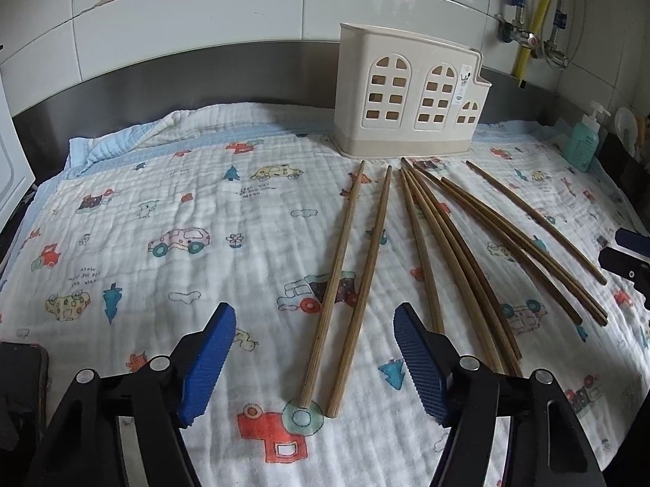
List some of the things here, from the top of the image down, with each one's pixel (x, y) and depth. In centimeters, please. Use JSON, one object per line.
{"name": "beige plastic basket", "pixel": [399, 93], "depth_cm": 24.6}
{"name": "wooden chopstick", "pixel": [525, 261], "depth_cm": 19.4}
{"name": "wooden chopstick", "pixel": [438, 324], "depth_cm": 15.5}

